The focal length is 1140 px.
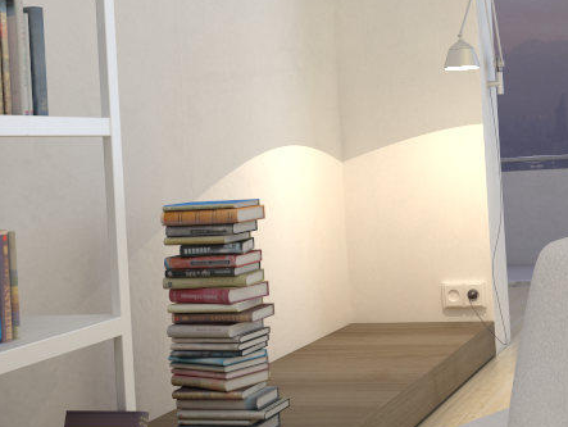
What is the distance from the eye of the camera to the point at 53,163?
3.30m

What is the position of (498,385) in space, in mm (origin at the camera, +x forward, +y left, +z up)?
(4643, -876, -704)

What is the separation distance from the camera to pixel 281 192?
15.8 feet

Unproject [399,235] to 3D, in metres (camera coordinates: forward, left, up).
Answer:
(5.43, -0.55, -0.10)

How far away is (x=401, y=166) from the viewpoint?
5404 mm

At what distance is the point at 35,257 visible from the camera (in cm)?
322

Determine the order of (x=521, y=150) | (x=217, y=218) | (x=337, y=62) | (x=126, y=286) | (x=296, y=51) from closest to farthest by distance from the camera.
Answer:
(x=126, y=286) → (x=217, y=218) → (x=296, y=51) → (x=337, y=62) → (x=521, y=150)

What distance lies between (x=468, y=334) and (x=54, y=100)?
2.36 metres

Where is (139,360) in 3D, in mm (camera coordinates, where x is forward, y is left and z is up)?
(3708, 450, -462)

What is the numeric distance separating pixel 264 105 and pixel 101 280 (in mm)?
1403

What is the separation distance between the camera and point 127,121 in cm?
368

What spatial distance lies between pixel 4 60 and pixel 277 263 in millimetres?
2424

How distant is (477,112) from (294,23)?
3.16ft

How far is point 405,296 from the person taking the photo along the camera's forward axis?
17.9 feet

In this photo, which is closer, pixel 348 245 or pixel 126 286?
pixel 126 286

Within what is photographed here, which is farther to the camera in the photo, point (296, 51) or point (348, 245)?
point (348, 245)

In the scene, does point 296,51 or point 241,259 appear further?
point 296,51

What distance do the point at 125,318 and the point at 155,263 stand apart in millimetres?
1080

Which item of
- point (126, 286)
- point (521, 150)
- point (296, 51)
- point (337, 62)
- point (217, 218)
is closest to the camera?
point (126, 286)

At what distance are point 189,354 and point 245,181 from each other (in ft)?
3.89

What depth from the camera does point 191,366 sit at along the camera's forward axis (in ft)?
11.4

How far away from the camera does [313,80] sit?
17.1 ft

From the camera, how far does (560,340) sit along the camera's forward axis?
1.45 metres
